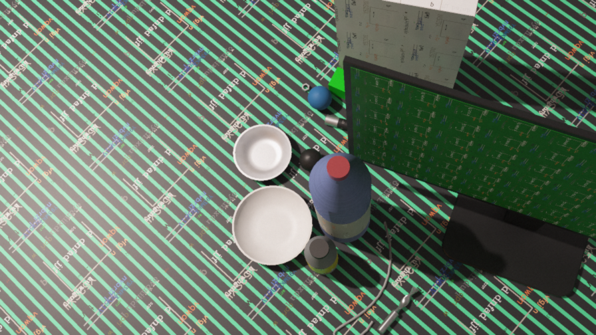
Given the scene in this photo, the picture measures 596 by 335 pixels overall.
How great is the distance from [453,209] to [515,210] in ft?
0.472

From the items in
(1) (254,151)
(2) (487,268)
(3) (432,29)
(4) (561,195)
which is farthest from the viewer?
(1) (254,151)

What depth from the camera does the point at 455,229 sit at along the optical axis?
1.193 meters

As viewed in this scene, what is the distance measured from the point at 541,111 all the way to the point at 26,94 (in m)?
0.939

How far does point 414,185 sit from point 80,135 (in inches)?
23.97

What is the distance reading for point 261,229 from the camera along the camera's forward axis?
4.030 ft

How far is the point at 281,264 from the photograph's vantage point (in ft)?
3.979

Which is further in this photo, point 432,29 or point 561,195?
point 432,29

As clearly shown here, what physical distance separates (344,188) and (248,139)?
0.355m

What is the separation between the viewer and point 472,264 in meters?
1.175

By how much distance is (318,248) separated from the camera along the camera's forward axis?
3.612 ft

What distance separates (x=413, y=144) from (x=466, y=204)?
28.4 centimetres

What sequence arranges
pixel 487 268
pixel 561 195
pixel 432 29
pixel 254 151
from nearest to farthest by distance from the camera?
pixel 561 195
pixel 432 29
pixel 487 268
pixel 254 151

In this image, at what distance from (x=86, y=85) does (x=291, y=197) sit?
1.473 feet

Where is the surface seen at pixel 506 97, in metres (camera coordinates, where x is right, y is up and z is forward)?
(0.367, 0.123, 1.260)

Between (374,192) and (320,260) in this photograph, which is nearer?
(320,260)

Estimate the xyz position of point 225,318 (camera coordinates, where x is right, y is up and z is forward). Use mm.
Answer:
(-122, -252, 1195)

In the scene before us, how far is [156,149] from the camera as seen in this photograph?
4.233ft

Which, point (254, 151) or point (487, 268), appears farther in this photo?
point (254, 151)

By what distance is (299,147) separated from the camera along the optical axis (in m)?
1.268

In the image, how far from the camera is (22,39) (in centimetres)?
137.8

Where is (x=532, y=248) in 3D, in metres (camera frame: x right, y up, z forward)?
(0.384, -0.133, 1.174)

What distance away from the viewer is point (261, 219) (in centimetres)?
123.4
